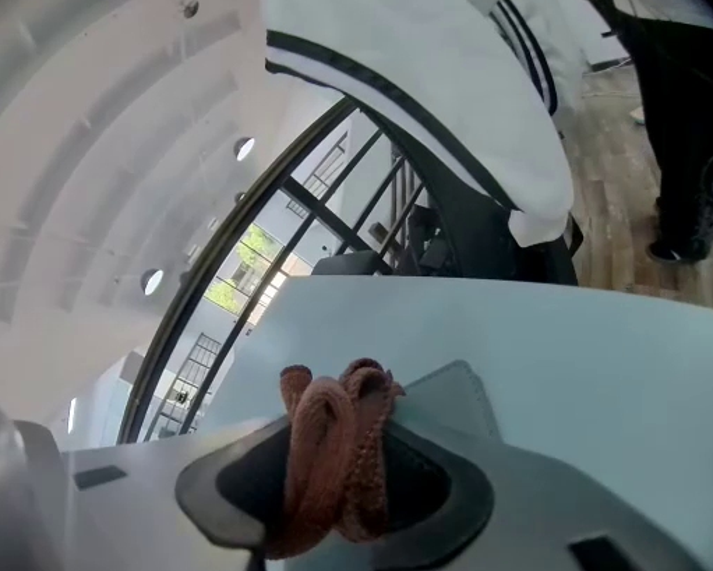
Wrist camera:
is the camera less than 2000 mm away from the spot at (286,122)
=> Nope
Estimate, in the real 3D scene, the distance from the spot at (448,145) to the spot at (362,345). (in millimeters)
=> Around 161 mm, point to point.
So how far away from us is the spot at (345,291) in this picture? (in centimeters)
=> About 27.3 cm.
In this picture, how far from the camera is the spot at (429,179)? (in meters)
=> The spot at (429,179) sits about 0.196 m away.
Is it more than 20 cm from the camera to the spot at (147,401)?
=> Yep
